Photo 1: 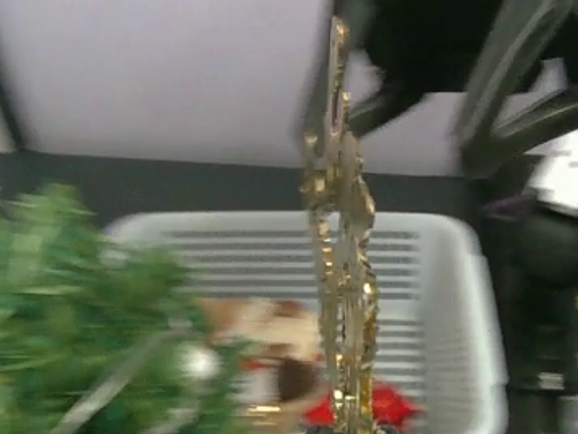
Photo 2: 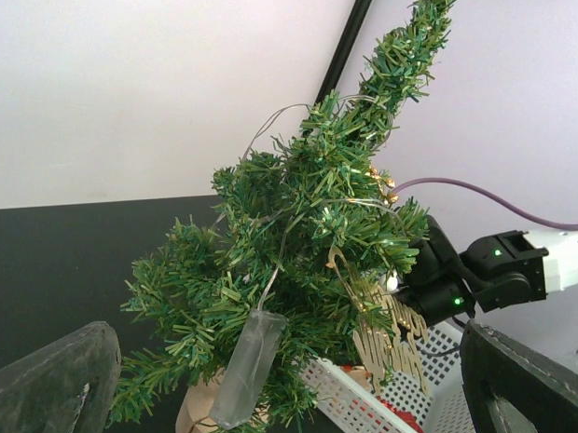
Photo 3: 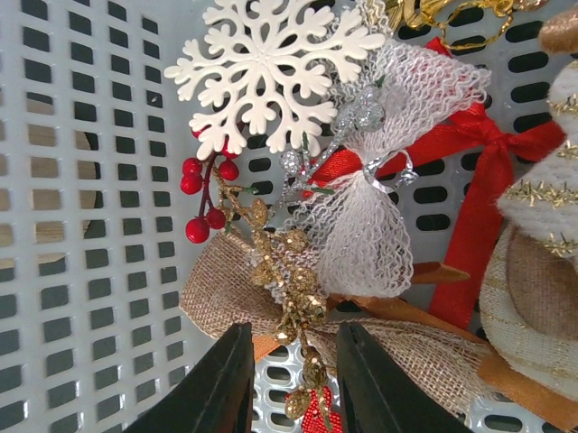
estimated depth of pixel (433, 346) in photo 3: 0.113 m
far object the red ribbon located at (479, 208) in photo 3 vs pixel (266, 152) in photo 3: Pixel (266, 152) in photo 3
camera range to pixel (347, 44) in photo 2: 0.945 m
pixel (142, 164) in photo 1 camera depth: 0.932 m
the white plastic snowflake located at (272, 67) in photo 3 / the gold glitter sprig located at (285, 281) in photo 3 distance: 0.078 m
